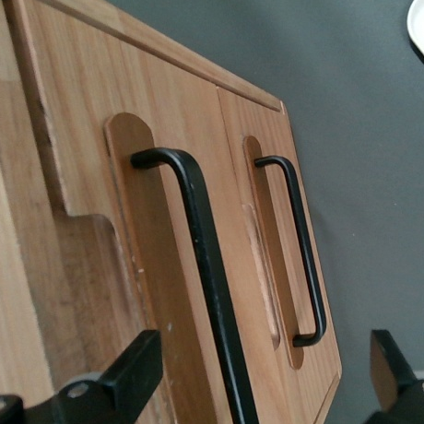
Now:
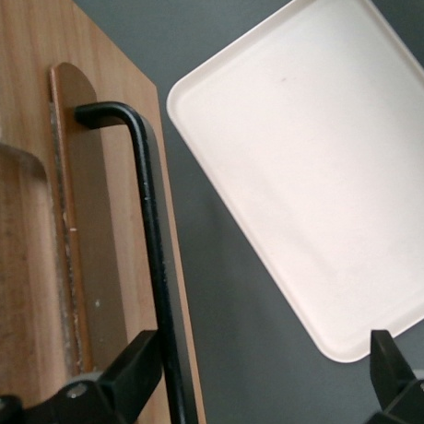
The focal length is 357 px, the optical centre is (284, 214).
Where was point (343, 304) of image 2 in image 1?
out of view
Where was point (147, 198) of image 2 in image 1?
moved
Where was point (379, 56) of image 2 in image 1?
out of view
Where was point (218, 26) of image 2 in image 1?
out of view
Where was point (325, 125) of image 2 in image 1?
out of view
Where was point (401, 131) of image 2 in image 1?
out of view
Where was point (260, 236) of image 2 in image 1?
out of view
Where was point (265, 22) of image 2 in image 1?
out of view
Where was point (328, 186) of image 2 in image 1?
out of view
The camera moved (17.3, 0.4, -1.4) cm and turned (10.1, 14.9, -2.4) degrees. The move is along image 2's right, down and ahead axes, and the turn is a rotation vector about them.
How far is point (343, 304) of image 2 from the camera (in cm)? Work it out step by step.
Same point in image 1: out of view, so can't triangulate
Estimated depth ≈ 40.3 cm
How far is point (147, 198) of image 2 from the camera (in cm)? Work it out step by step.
Same point in image 1: it moved, so can't triangulate
Estimated depth ≈ 15.3 cm
